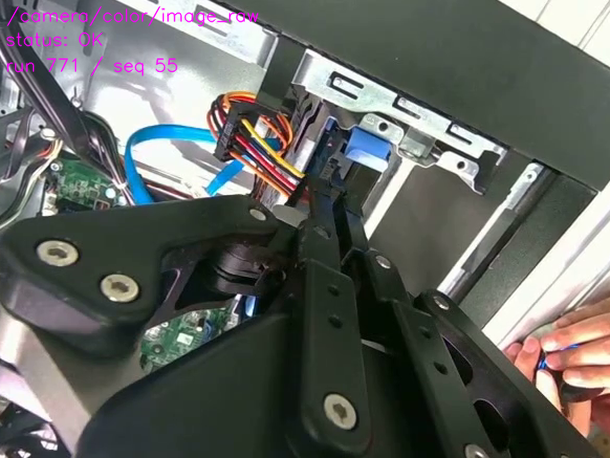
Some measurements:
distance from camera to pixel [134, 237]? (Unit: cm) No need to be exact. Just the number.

8

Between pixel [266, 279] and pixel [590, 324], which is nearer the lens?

pixel [266, 279]

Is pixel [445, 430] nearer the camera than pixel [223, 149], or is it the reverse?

pixel [445, 430]

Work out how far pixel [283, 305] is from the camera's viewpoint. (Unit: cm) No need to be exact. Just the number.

9

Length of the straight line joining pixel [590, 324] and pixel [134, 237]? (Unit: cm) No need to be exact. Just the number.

42

